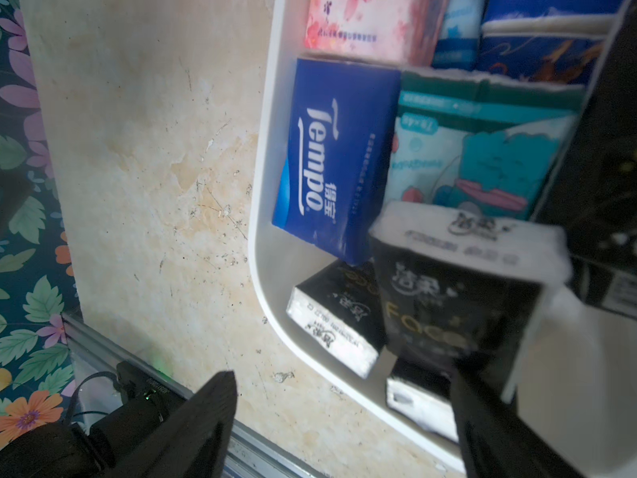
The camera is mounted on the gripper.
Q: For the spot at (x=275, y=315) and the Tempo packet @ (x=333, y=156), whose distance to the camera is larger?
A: the spot at (x=275, y=315)
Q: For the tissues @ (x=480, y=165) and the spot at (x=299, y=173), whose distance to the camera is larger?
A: the spot at (x=299, y=173)
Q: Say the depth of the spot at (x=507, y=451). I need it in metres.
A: Approximately 0.06 m.
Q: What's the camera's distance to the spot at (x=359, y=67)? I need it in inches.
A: About 4 in.
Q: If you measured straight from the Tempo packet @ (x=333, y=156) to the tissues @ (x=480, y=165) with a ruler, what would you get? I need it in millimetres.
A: That's roughly 53 mm.
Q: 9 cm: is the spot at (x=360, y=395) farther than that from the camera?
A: Yes
